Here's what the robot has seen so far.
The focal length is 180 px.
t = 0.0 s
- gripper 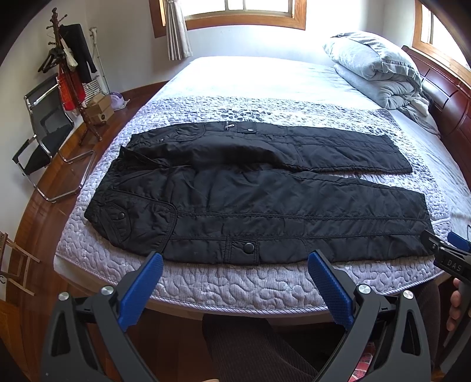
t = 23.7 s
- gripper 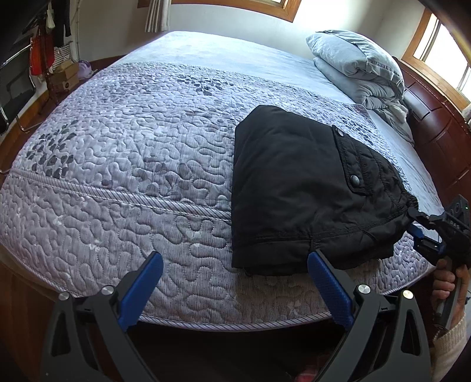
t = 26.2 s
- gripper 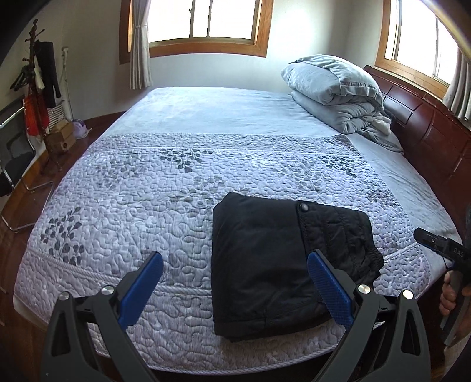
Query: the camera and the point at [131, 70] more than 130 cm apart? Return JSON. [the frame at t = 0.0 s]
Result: {"estimate": true}
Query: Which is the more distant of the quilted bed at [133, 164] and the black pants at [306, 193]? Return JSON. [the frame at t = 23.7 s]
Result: {"estimate": "quilted bed"}
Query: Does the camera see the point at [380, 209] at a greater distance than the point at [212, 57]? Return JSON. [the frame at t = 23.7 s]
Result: {"estimate": false}
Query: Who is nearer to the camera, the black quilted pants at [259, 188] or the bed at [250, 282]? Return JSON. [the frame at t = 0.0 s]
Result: {"estimate": "bed"}
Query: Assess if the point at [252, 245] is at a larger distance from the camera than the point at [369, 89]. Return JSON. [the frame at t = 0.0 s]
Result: {"estimate": false}
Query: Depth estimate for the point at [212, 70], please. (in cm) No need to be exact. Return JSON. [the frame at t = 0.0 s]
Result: {"estimate_cm": 100}
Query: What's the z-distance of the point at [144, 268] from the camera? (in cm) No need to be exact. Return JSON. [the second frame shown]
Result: {"estimate_cm": 9}
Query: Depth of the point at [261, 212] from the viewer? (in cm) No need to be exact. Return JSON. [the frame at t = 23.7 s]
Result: {"estimate_cm": 18}
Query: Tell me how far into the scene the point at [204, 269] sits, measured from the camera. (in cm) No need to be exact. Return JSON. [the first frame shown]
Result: {"estimate_cm": 30}
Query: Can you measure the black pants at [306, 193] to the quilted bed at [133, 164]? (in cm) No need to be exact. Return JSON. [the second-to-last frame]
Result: {"estimate_cm": 25}
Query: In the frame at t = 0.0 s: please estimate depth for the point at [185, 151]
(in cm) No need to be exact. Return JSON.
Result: {"estimate_cm": 43}
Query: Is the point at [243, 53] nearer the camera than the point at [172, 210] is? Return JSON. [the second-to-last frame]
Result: {"estimate": false}
